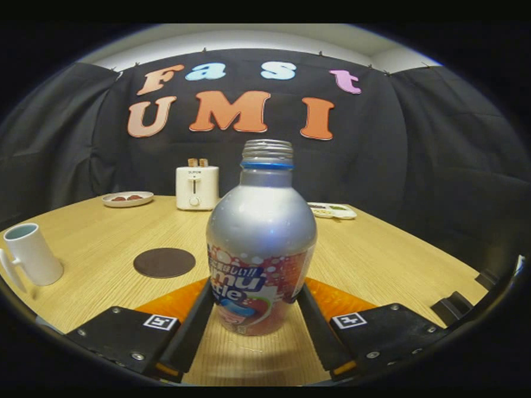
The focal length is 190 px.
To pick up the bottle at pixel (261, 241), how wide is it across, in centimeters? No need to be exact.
It's about 6 cm across.
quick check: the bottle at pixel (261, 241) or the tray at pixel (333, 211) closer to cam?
The bottle, it seems.
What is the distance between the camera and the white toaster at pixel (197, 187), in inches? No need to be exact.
Around 24 in.
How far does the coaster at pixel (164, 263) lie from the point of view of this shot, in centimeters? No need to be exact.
I'd say 27 cm.
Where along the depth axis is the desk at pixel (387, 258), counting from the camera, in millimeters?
About 296 mm.
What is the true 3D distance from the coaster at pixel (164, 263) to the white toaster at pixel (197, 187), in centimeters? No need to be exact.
About 40 cm, straight-line.
